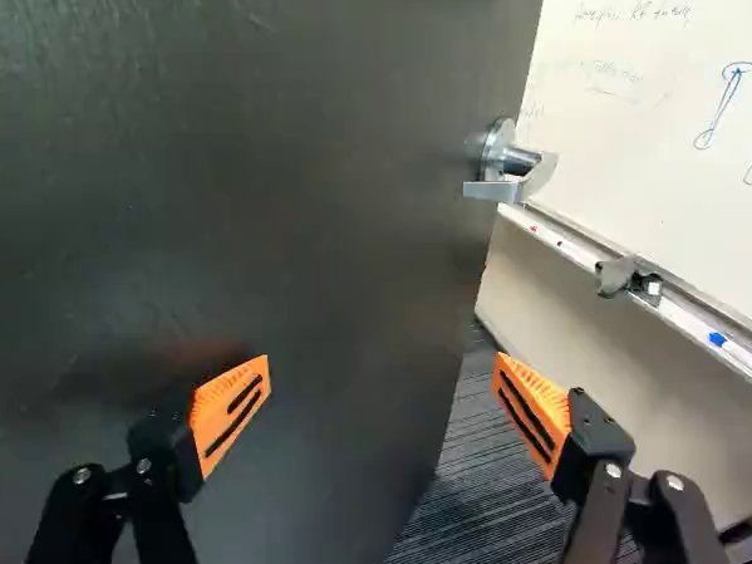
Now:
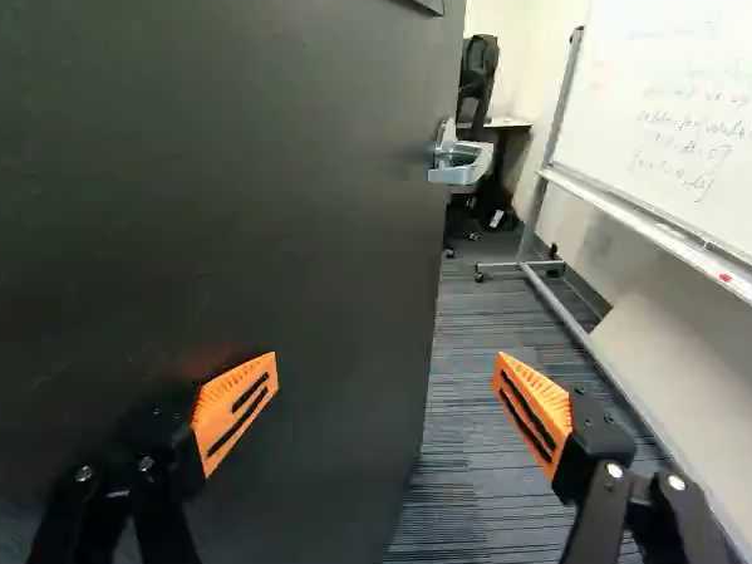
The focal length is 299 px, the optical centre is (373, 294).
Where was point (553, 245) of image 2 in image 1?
hidden
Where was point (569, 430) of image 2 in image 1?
on the gripper
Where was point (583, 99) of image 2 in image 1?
hidden
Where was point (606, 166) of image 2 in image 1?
hidden
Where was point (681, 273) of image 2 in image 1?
[521, 232]
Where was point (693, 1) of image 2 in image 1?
hidden
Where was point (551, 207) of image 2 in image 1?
hidden
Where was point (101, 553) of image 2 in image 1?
on the gripper
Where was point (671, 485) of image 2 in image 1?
on the gripper
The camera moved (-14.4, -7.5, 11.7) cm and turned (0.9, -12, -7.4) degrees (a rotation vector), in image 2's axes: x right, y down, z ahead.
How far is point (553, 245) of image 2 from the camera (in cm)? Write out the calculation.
In image 1: hidden, so can't triangulate
Depth ~ 200.7 cm
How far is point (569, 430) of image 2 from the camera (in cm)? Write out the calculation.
In image 1: it moves with the camera, so can't triangulate
Depth ~ 11.9 cm
